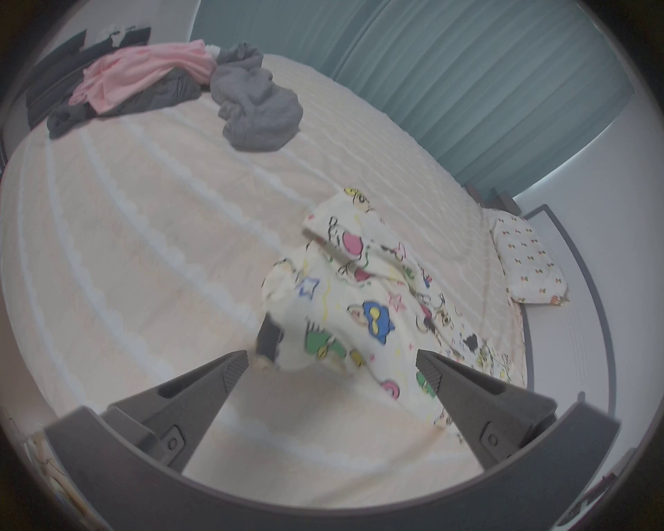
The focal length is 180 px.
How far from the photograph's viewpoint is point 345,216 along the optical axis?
19.5 centimetres

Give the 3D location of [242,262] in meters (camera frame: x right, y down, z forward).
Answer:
(-0.084, -0.003, 0.161)

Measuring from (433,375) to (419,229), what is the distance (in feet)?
1.098

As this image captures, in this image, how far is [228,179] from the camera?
0.623 feet

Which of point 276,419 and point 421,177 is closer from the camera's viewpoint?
point 276,419

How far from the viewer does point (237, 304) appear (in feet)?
0.469

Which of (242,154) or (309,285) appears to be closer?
(309,285)

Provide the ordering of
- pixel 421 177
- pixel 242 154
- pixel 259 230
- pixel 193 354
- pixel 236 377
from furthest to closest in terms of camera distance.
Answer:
pixel 421 177 > pixel 242 154 > pixel 259 230 > pixel 193 354 > pixel 236 377

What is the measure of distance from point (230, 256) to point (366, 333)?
5.86 inches

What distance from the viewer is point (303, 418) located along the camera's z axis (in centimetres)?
12.5

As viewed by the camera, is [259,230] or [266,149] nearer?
[259,230]

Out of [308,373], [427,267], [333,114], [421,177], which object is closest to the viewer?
[308,373]

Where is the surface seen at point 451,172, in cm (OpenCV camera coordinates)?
(97.1, -75.2, 117.6)

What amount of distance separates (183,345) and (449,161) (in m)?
1.692

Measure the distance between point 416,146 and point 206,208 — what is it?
1020 mm

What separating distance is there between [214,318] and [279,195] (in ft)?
0.537

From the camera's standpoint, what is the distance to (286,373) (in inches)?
5.38

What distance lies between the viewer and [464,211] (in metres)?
0.674

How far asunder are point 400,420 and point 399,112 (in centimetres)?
155.9

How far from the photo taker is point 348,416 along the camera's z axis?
141mm

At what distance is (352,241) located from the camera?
18.0cm

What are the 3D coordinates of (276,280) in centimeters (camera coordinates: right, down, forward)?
(-4.4, 1.2, 14.2)

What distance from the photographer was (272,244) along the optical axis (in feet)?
0.602
